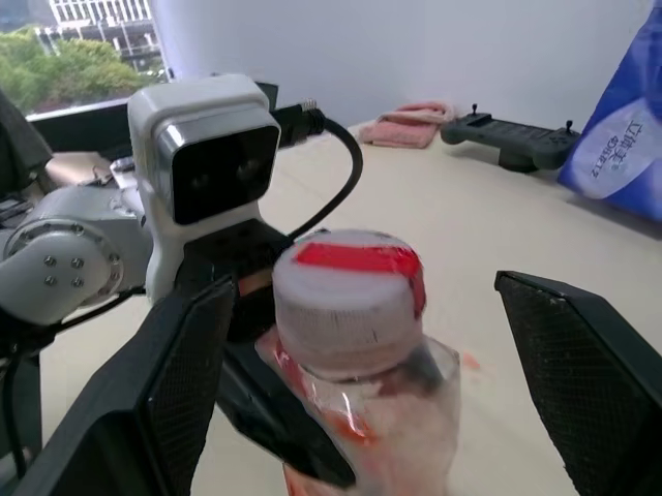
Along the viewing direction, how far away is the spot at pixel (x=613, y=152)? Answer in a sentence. The depth of the spot at pixel (x=613, y=152) is 48.1 centimeters.
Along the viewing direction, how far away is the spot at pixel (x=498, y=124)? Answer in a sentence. The depth of the spot at pixel (x=498, y=124) is 68.2 centimeters.
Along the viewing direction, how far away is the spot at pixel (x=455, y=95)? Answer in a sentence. The depth of the spot at pixel (x=455, y=95) is 81.8 centimeters.
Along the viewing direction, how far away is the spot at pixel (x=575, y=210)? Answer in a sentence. The depth of the spot at pixel (x=575, y=210) is 53.7 centimeters.
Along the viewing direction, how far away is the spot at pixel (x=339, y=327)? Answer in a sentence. The depth of the spot at pixel (x=339, y=327) is 9.6 centimeters.
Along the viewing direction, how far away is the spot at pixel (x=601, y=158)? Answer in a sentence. The depth of the spot at pixel (x=601, y=158) is 49.0 centimeters.
